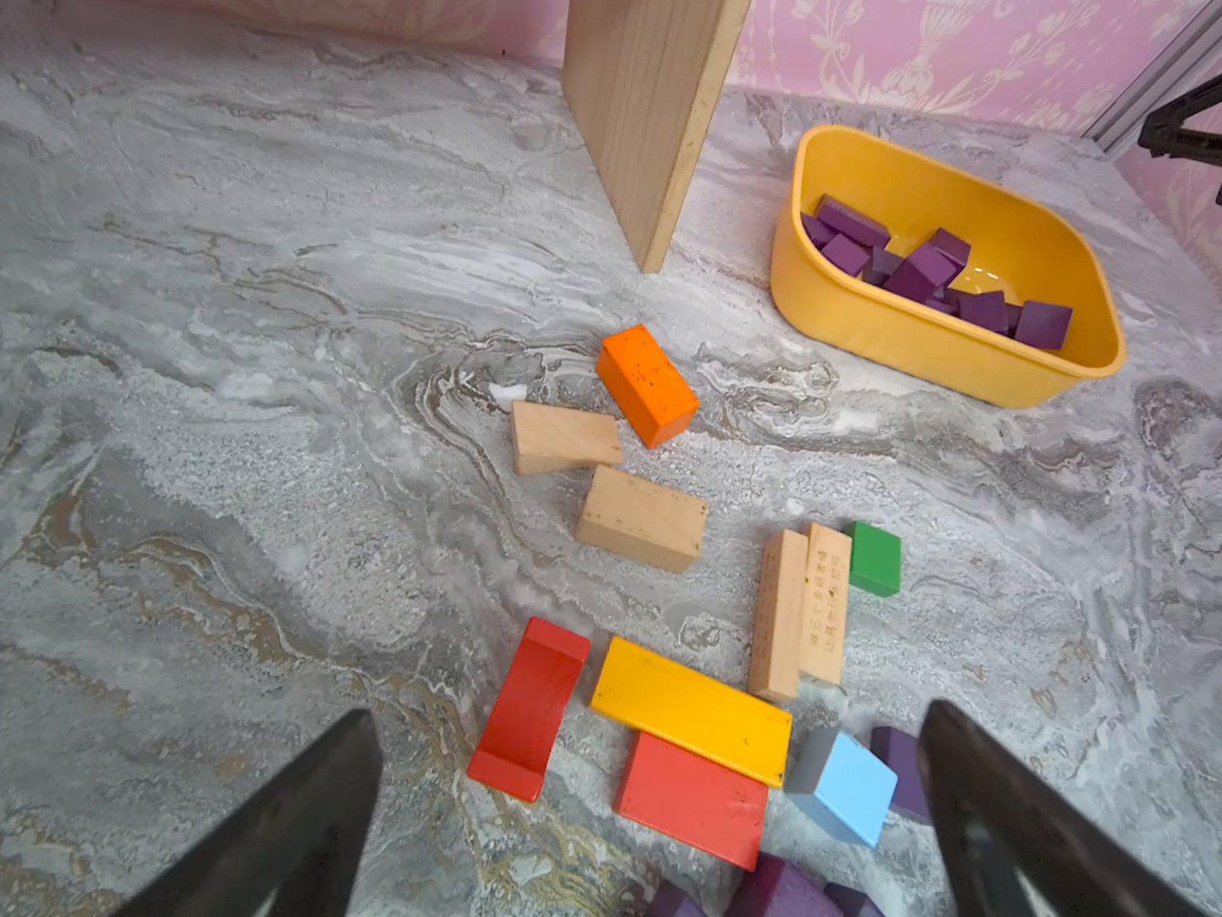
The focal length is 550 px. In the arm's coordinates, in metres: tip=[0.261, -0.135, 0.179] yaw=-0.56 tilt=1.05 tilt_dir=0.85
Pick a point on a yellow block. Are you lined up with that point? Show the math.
Yellow block: at (655, 697)
Where the gripper would land if lowered vertically: (552, 760)
Offset right in the picture ≈ 0.043 m
Offset up in the picture ≈ 0.022 m
Picture right, in the arm's axes = (cos(yaw), sin(yaw)) = (cos(-0.56), sin(-0.56)) = (0.847, -0.531)
Picture up, in the arm's axes = (-sin(yaw), cos(yaw)) = (0.531, 0.847)
Move = offset right × picture right + offset up × picture up = 0.043 × (0.847, -0.531) + 0.022 × (0.531, 0.847) = (0.048, -0.004) m
Target = tip + move = (0.261, -0.135) + (0.048, -0.004) = (0.309, -0.139) m
Length of the move = √(0.048² + (-0.004)²) = 0.048 m
Lined up (within 0.02 m)? 0.048 ≥ 0.02, so no
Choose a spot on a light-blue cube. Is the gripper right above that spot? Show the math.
Light-blue cube: at (840, 785)
Where the gripper would land if lowered vertically: (552, 760)
Offset right in the picture ≈ 0.119 m
Offset up in the picture ≈ -0.009 m
Picture right, in the arm's axes = (cos(yaw), sin(yaw)) = (cos(-0.56), sin(-0.56)) = (0.847, -0.531)
Picture up, in the arm's axes = (-sin(yaw), cos(yaw)) = (0.531, 0.847)
Move = offset right × picture right + offset up × picture up = 0.119 × (0.847, -0.531) + (-0.009) × (0.531, 0.847) = (0.096, -0.071) m
Target = tip + move = (0.261, -0.135) + (0.096, -0.071) = (0.357, -0.206) m
Length of the move = √(0.096² + (-0.071)²) = 0.119 m
Lined up (within 0.02 m)? 0.119 ≥ 0.02, so no
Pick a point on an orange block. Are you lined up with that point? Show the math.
Orange block: at (638, 374)
Where the gripper would land if lowered vertically: (552, 760)
Offset right in the picture ≈ 0.031 m
Offset up in the picture ≈ 0.174 m
Picture right, in the arm's axes = (cos(yaw), sin(yaw)) = (cos(-0.56), sin(-0.56)) = (0.847, -0.531)
Picture up, in the arm's axes = (-sin(yaw), cos(yaw)) = (0.531, 0.847)
Move = offset right × picture right + offset up × picture up = 0.031 × (0.847, -0.531) + 0.174 × (0.531, 0.847) = (0.119, 0.131) m
Target = tip + move = (0.261, -0.135) + (0.119, 0.131) = (0.380, -0.004) m
Length of the move = √(0.119² + 0.131²) = 0.177 m
Lined up (within 0.02 m)? 0.177 ≥ 0.02, so no
